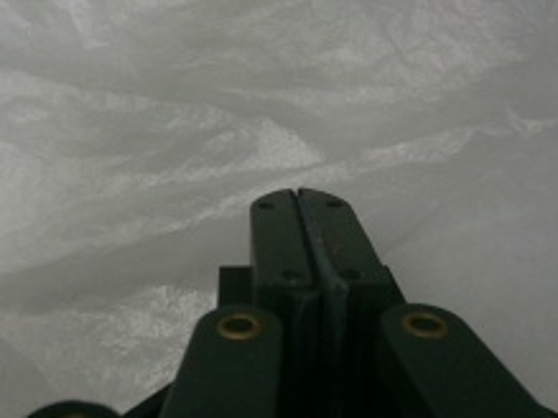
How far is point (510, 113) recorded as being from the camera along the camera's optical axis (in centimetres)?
12.5

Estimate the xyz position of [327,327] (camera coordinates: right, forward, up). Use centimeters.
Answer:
(0.6, 7.4, -1.6)

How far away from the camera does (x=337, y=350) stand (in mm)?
73

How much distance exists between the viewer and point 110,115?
132 millimetres

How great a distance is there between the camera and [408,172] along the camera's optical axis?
12.0 centimetres

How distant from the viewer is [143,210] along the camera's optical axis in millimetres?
120

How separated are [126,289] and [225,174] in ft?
0.108

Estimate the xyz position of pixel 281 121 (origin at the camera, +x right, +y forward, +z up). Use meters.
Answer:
(0.000, 0.128, 0.020)

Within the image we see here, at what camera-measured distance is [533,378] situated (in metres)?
0.101

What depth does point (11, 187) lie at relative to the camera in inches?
4.91

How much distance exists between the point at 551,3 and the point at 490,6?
0.015 meters

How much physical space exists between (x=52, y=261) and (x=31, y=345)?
1.8 cm

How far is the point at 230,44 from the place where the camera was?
0.458 ft

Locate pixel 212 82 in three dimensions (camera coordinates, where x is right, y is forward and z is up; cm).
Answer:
(-1.6, 13.5, 3.1)

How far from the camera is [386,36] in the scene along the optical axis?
0.450 feet

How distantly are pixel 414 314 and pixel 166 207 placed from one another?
6.8 centimetres

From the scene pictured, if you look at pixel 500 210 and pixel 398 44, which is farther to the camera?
pixel 398 44

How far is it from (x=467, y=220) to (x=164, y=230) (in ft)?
0.207

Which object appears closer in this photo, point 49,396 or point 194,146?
point 49,396

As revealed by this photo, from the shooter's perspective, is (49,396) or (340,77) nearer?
(49,396)

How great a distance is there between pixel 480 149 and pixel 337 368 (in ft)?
0.227
